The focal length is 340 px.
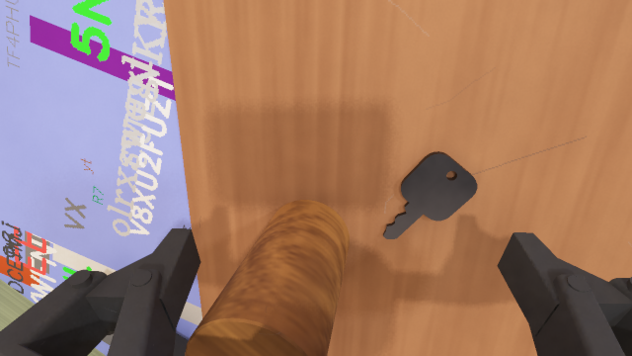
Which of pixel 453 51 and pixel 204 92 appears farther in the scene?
pixel 204 92

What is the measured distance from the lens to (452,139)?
131 mm

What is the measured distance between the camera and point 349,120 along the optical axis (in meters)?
0.14

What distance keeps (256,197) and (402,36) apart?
0.09 metres

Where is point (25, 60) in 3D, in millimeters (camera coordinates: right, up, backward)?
(-137, 55, -159)

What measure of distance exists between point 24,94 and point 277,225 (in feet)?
0.48

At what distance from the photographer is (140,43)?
145 millimetres

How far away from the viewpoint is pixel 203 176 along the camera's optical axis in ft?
0.52

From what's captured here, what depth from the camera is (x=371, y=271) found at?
6.28 inches

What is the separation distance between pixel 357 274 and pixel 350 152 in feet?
0.20

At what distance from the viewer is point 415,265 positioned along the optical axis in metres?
0.15

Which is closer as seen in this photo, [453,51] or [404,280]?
[453,51]

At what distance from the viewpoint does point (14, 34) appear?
0.15 meters

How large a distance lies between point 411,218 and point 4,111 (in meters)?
0.21

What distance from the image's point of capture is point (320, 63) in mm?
131

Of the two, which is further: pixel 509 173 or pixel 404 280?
pixel 404 280

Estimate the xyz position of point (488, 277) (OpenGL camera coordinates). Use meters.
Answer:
(0.076, -0.044, -0.149)
